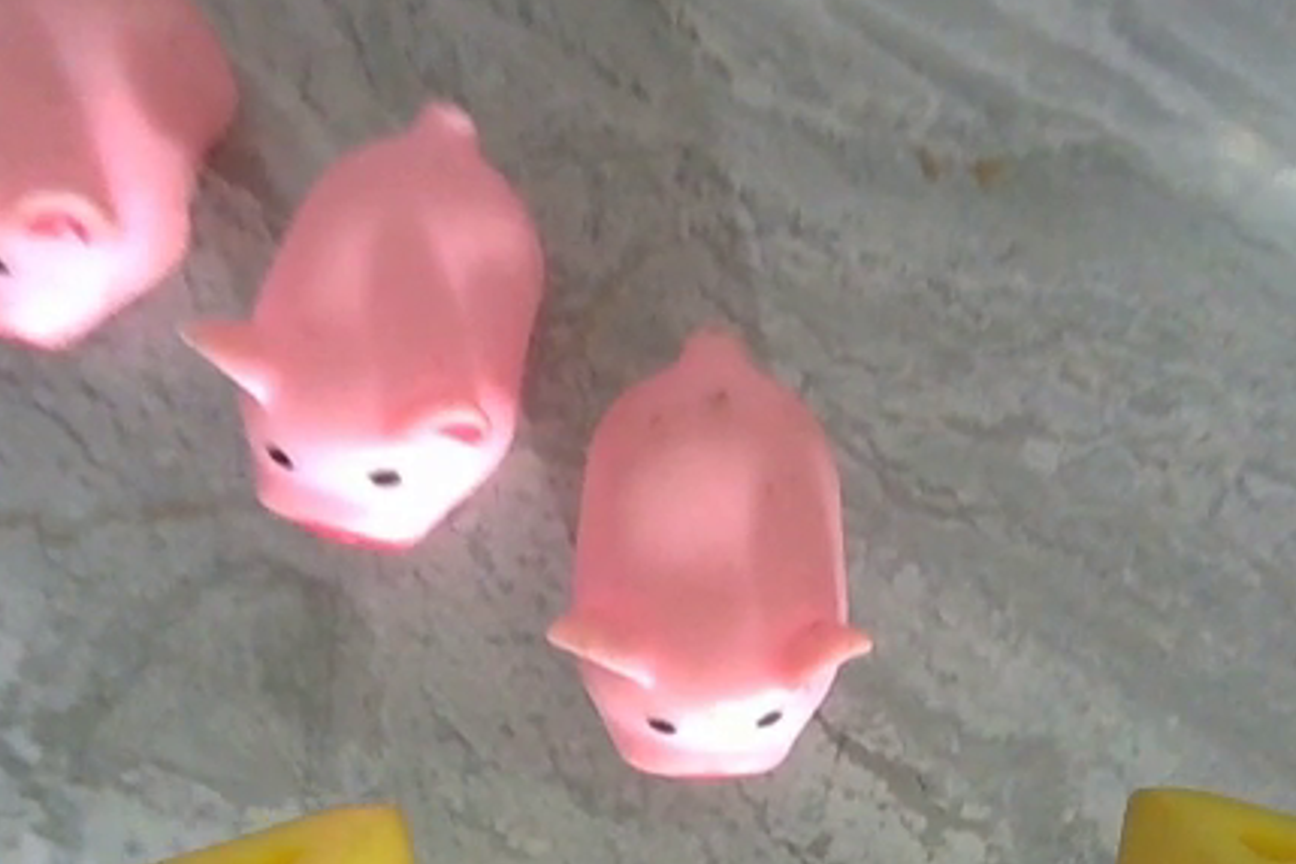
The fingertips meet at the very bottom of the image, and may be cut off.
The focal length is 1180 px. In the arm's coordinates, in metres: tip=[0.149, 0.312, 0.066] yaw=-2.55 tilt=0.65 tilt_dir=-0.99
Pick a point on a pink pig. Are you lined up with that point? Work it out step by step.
Pink pig: at (708, 635)
Where the gripper would land if lowered straight down: (765, 791)
Offset right in the picture ~ -0.006 m
Offset up in the picture ~ 0.018 m
Picture right, in the arm's axes = (cos(yaw), sin(yaw)) = (cos(-2.55), sin(-2.55)) = (-0.830, -0.558)
Picture up, in the arm's axes = (-sin(yaw), cos(yaw)) = (0.558, -0.830)
Move = offset right * picture right + offset up * picture up = -0.006 * (-0.830, -0.558) + 0.018 * (0.558, -0.830) = (0.015, -0.012) m
New position = tip + move = (0.149, 0.312) + (0.015, -0.012) = (0.164, 0.300) m
Length of the move = sqrt(0.015**2 + (-0.012)**2) = 0.019 m
Lined up (within 0.02 m)? 0.019 < 0.02, so yes
